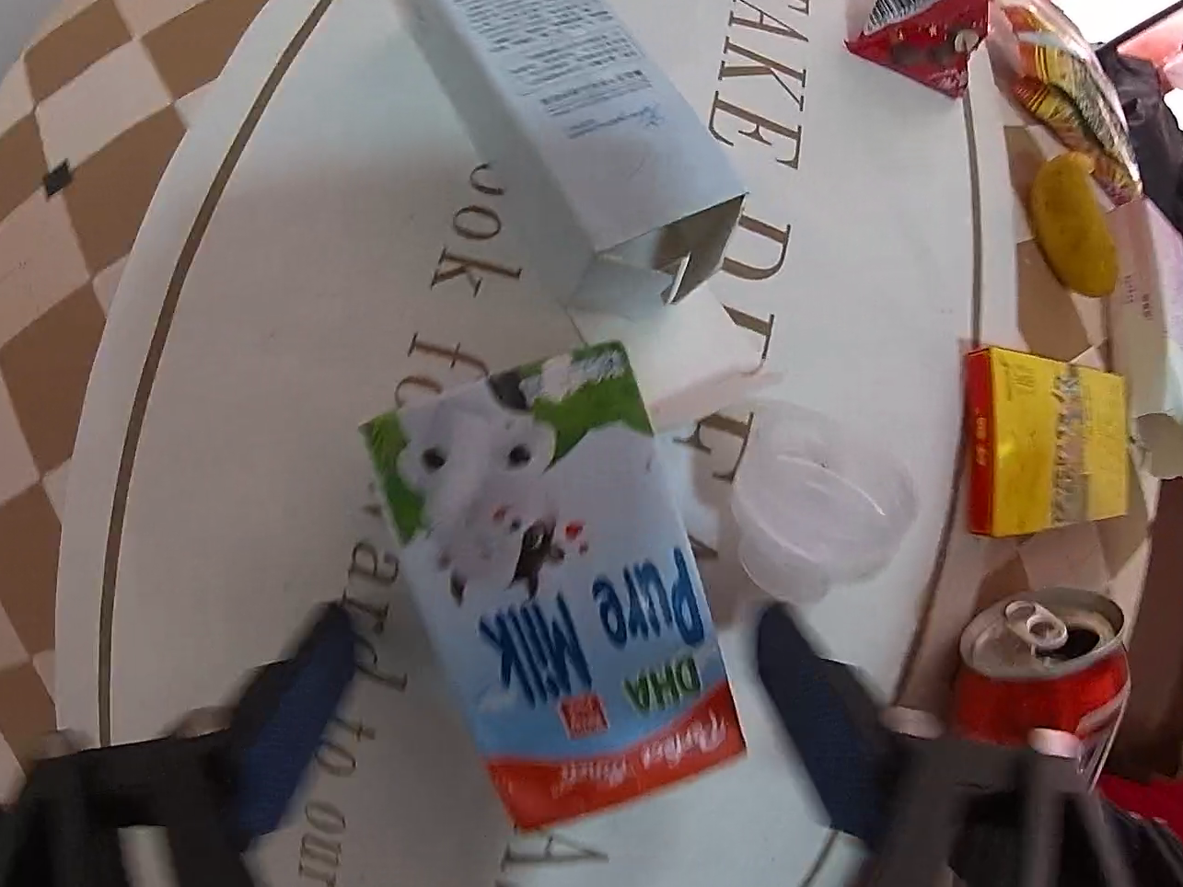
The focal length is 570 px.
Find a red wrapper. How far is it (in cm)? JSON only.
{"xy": [917, 29], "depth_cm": 12.3}
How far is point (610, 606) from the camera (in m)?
0.093
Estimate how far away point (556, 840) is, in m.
0.127
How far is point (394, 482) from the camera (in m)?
0.092
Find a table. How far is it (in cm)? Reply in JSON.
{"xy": [179, 398], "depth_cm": 12.0}
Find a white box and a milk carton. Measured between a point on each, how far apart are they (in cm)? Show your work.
White box: at (558, 95), depth ≈ 9.4 cm
Milk carton: at (549, 573), depth ≈ 9.2 cm
Gap across the image ≈ 8.9 cm
Depth gap = 9.4 - 9.2 = 0.2 cm
Distance = √(gap across the image² + depth gap²) = √(8.9² + 0.2²) = 8.9 cm
